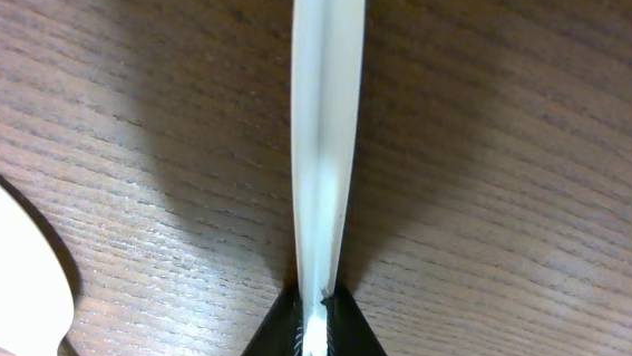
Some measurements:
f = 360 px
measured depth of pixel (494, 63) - 6.3 cm
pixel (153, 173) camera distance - 7.4 cm
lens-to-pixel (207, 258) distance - 8.8 cm
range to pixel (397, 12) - 5.8 cm
